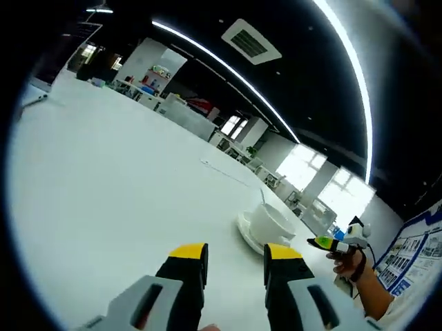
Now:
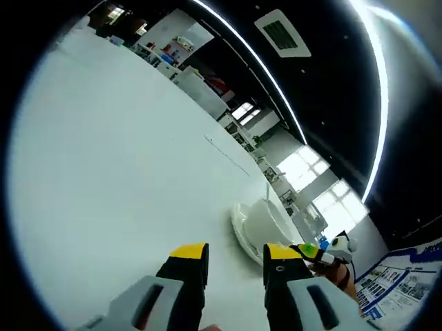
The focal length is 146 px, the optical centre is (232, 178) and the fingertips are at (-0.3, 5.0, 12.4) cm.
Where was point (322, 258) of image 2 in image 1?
[337, 248]
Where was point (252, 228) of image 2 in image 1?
[258, 231]
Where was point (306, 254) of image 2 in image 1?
[322, 246]
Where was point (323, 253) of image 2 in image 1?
[338, 243]
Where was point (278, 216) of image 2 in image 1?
[278, 215]
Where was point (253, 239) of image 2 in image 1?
[261, 241]
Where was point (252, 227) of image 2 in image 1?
[258, 231]
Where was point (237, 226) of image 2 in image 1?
[245, 232]
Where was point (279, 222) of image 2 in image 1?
[280, 221]
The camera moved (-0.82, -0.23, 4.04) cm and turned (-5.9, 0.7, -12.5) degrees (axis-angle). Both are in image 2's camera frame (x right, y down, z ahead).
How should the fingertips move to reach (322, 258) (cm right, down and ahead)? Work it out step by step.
Match in image 1: (337, 248)
Lens distortion: too large to triangulate
Depth ≈ 23.7 cm
Right of the camera ≈ 19.6 cm
Down from the camera ≈ 17.5 cm
From the fingertips = (right, down, depth) − fingertips = (19.6, 17.5, 23.7) − (-0.3, 5.0, 12.4) = (19.9, 12.5, 11.3) cm
Would the fingertips close on that exact spot? no
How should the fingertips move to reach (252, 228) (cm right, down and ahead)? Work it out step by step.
Match in image 1: (258, 231)
Lens distortion: too large to triangulate
Depth ≈ 22.4 cm
Right of the camera ≈ 3.3 cm
Down from the camera ≈ 8.0 cm
From the fingertips = (right, down, depth) − fingertips = (3.3, 8.0, 22.4) − (-0.3, 5.0, 12.4) = (3.6, 3.0, 10.0) cm
Would the fingertips close on that exact spot? no
